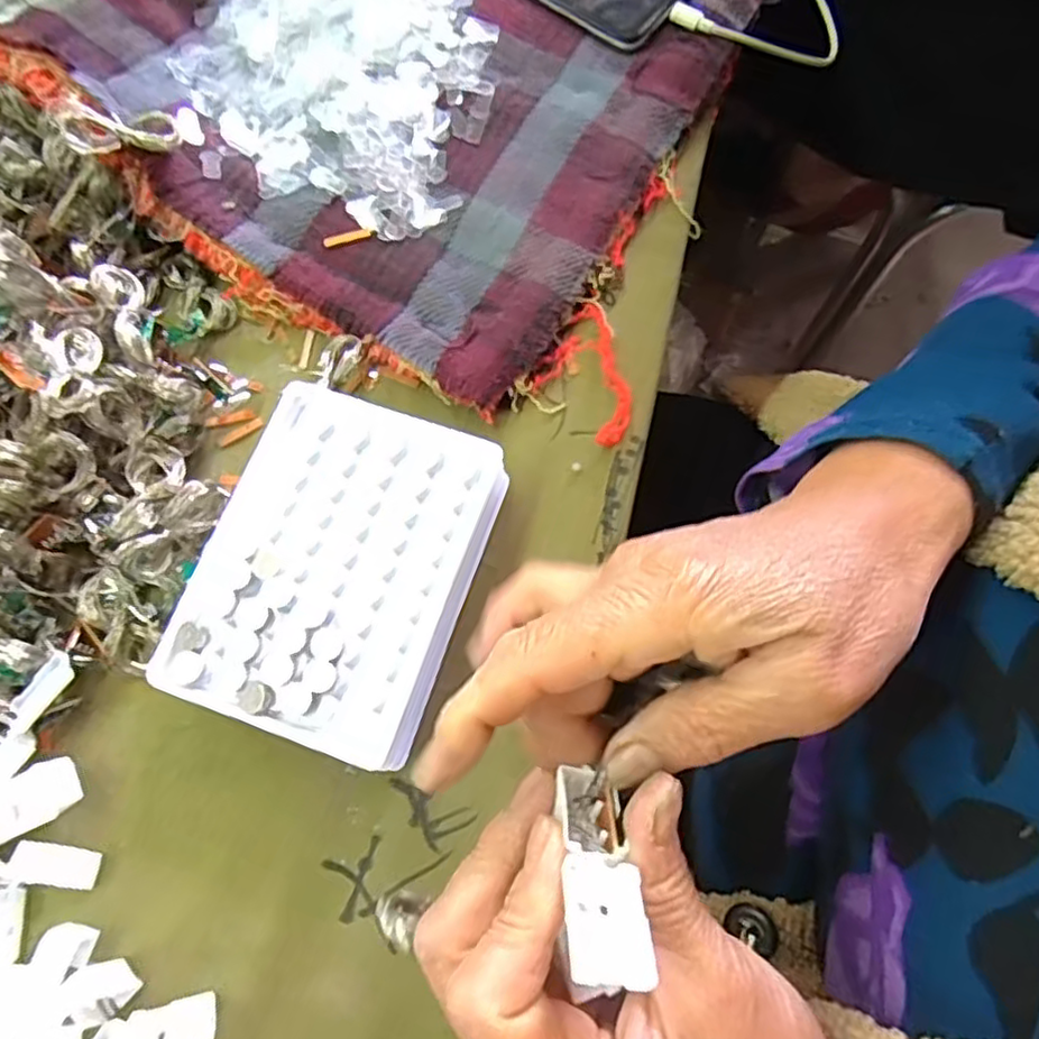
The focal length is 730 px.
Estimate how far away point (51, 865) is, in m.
0.261
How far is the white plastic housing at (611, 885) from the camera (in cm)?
18.1
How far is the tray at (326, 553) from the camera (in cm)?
28.8
